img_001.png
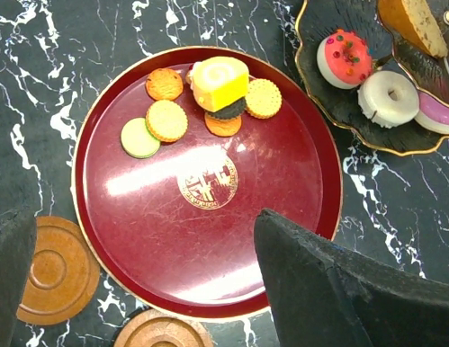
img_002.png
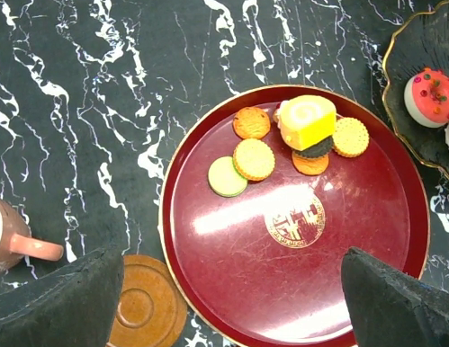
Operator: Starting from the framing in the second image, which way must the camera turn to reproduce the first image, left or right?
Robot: right
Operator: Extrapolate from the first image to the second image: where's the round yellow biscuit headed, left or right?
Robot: right
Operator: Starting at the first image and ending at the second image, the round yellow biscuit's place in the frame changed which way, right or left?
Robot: right
